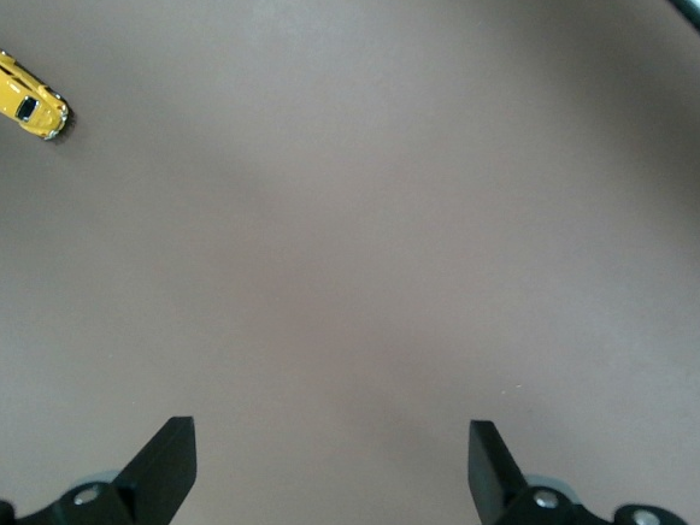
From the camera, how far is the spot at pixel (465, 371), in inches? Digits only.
18.4
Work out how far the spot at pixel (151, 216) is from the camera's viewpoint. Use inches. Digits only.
19.1
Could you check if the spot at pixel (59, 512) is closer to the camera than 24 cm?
Yes.
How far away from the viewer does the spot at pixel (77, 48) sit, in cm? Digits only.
47.2
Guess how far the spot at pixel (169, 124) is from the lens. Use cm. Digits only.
47.1
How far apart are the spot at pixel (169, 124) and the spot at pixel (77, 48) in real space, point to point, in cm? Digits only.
11.9
